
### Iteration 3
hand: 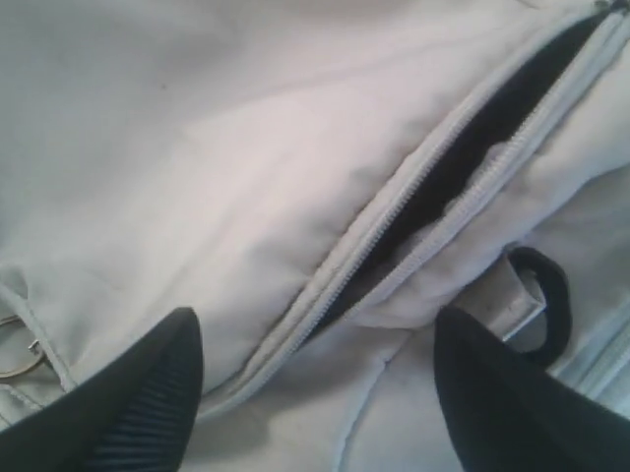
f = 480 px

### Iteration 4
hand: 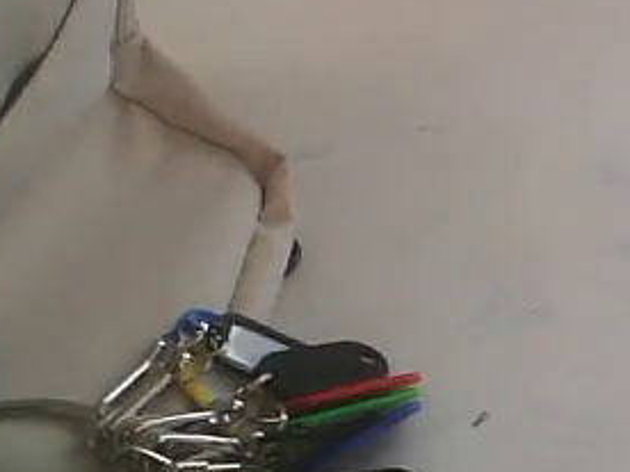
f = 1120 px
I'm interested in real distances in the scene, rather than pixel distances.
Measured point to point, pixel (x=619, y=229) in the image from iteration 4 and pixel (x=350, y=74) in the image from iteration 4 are 195 mm apart.
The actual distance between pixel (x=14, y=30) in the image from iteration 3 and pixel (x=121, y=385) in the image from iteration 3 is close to 241 mm.
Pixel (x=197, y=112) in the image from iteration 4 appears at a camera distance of 453 mm.
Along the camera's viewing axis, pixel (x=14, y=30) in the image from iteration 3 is 251 mm out.
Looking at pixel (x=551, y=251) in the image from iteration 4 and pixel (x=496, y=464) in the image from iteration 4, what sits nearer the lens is pixel (x=496, y=464) in the image from iteration 4.
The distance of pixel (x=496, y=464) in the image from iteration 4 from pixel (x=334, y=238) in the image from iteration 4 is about 142 mm.
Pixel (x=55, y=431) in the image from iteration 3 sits 69 mm from the camera.
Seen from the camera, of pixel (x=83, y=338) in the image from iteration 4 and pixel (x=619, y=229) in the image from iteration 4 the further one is pixel (x=619, y=229) in the image from iteration 4.
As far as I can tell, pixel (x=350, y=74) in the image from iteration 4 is 570 mm from the camera.
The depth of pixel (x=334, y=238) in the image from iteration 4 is 450 mm.
